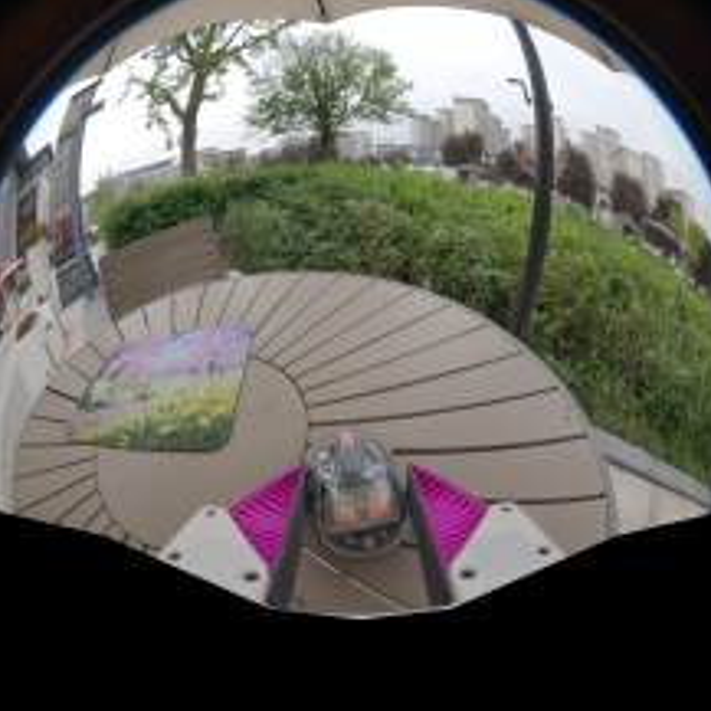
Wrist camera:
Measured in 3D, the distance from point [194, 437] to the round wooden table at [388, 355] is 23.0 centimetres.
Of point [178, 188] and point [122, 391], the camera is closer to point [122, 391].
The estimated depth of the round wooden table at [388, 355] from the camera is 33.6 centimetres.
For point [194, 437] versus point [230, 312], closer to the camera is point [194, 437].
